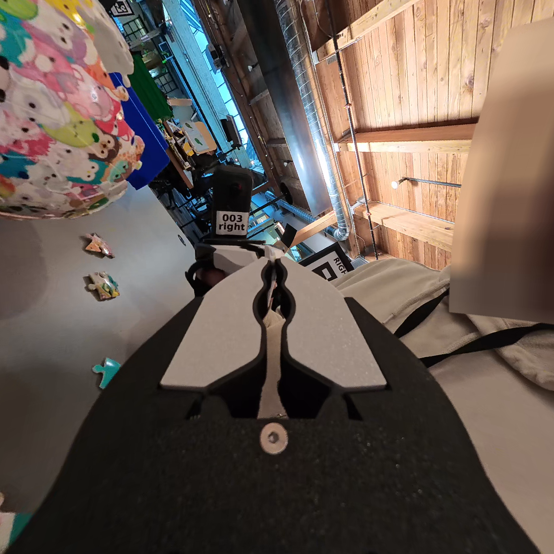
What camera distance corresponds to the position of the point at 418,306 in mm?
314

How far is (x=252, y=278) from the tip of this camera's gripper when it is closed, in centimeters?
4.0

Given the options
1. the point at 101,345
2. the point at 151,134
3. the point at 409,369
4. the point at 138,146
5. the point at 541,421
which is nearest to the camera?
the point at 409,369

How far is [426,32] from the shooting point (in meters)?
2.32

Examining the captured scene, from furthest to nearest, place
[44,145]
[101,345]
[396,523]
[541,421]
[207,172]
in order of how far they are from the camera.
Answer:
[207,172]
[541,421]
[101,345]
[44,145]
[396,523]

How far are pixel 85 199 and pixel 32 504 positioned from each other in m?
0.14

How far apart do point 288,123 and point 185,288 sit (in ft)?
14.34

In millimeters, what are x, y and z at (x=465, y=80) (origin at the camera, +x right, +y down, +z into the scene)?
(1817, -1895, 2243)

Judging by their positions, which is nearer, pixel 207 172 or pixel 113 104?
pixel 113 104

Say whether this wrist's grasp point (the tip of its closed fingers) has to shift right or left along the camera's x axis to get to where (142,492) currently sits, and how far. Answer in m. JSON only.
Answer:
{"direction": "left", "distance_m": 0.023}

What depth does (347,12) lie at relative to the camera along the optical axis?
2.95m

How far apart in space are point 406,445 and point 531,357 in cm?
29.3

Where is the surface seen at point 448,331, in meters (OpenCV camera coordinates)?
(0.209, 0.066, 0.283)

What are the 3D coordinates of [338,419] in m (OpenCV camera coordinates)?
(0.014, 0.034, 0.055)

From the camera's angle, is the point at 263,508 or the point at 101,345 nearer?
the point at 263,508

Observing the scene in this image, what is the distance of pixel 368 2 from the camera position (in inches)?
105.04

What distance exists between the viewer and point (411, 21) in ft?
7.83

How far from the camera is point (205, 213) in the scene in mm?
4824

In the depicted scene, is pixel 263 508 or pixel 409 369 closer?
pixel 263 508

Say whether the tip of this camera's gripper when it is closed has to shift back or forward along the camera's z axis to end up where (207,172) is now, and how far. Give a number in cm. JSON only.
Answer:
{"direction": "forward", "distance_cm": 295.5}

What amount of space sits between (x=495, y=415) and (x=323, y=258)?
68.6cm

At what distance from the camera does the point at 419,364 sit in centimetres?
6.9

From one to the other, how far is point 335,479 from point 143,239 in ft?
1.35

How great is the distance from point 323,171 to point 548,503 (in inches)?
170.29

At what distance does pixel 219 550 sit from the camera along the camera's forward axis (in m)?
0.04

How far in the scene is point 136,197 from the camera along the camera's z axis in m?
0.46

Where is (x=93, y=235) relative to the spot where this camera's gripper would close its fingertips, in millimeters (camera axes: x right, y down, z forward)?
(-193, -34, 102)
